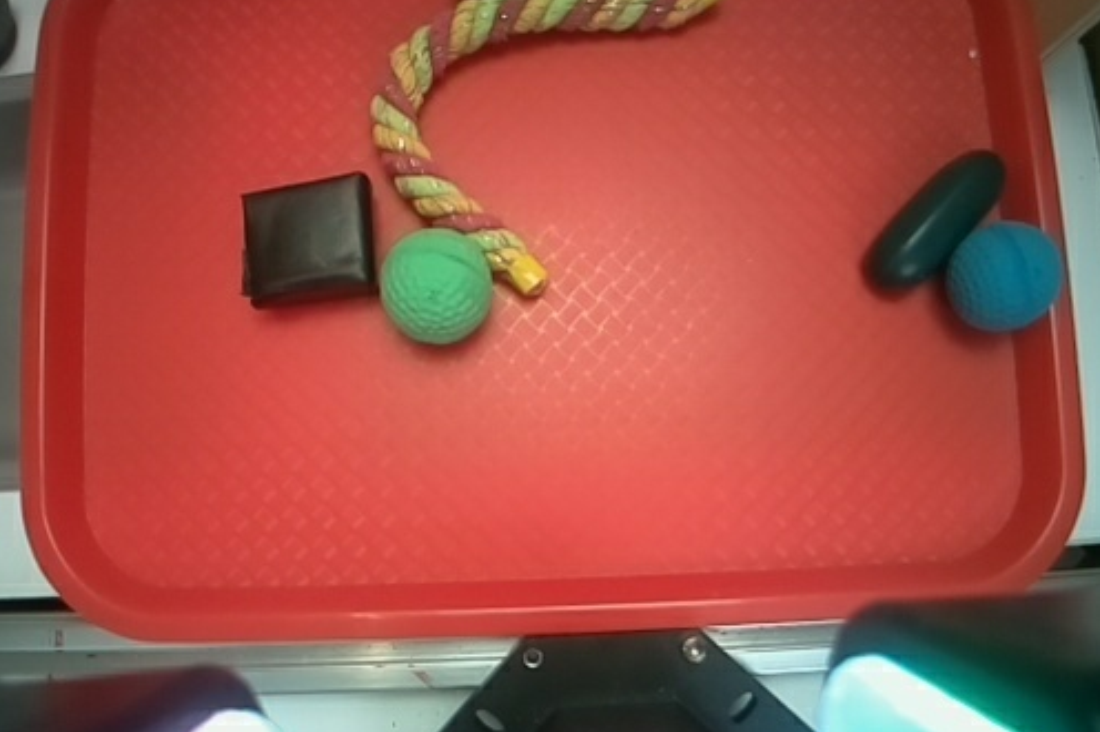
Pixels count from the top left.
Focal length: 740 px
**Question:** With the camera held level facing south, which way from centre lies the blue ball located at [1001, 278], west or east?
**Answer:** West.

**Question:** To grab the green ball located at [438, 287] from the side while staying clear of the blue ball located at [1001, 278], approach from its left or right side, camera's view?
**Answer:** Left.

**Question:** Where should a robot be, left or right of the black block located at [309, 238], to pull it away from the side edge of the picture it's nearest?
**Answer:** Right.

